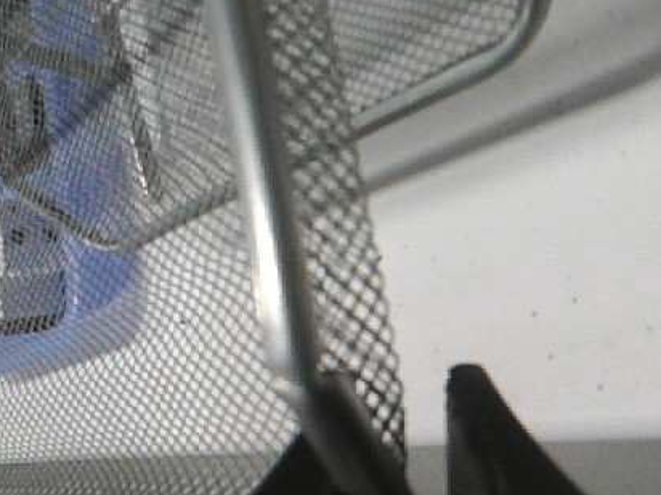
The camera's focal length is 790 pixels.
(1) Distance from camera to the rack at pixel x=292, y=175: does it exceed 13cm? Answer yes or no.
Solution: no
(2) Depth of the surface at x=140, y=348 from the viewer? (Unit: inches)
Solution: ~9.8in
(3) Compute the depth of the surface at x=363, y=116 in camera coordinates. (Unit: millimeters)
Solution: ~185mm
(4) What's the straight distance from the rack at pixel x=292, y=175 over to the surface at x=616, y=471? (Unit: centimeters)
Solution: ~14.5cm
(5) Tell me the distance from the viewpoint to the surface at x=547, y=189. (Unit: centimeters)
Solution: ~19.7cm
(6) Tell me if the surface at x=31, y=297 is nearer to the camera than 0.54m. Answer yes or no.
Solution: yes
